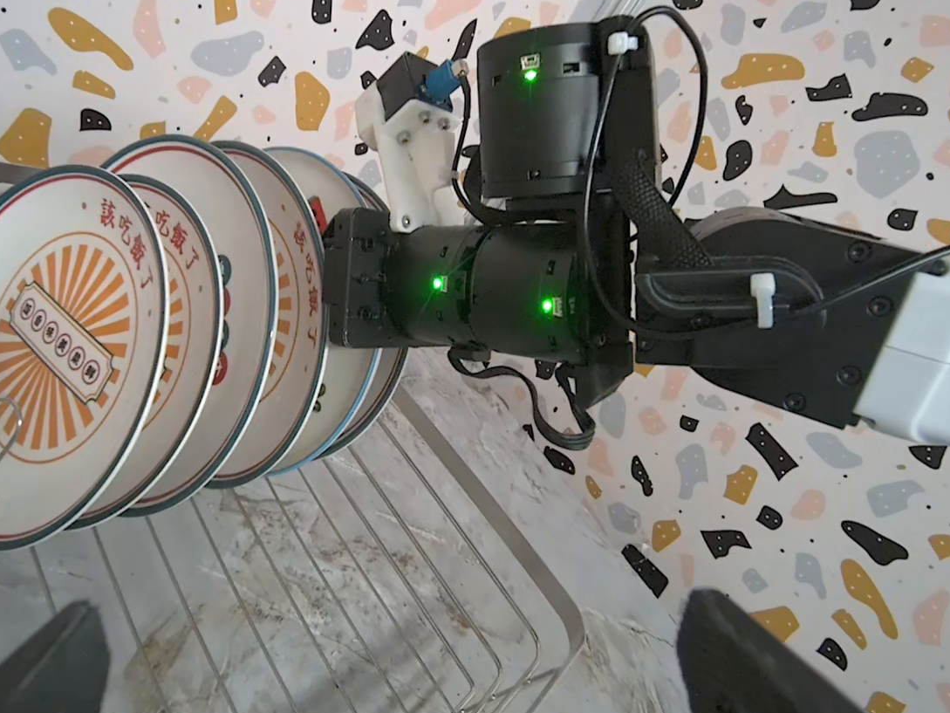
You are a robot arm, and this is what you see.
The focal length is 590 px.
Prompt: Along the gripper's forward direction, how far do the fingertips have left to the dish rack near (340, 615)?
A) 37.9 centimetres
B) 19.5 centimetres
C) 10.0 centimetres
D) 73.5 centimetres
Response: B)

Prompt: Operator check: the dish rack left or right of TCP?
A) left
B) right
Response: A)

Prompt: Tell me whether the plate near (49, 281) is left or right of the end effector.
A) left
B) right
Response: A)

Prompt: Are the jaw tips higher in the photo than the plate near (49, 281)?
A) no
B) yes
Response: A)

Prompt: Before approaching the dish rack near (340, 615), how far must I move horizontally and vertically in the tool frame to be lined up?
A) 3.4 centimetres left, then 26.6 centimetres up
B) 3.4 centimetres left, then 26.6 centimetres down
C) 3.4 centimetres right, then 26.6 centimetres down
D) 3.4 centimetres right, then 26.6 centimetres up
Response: B)

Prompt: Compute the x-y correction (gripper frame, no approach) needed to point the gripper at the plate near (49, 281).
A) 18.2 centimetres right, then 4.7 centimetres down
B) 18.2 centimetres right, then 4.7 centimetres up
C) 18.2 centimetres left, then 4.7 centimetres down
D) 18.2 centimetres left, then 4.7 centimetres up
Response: C)

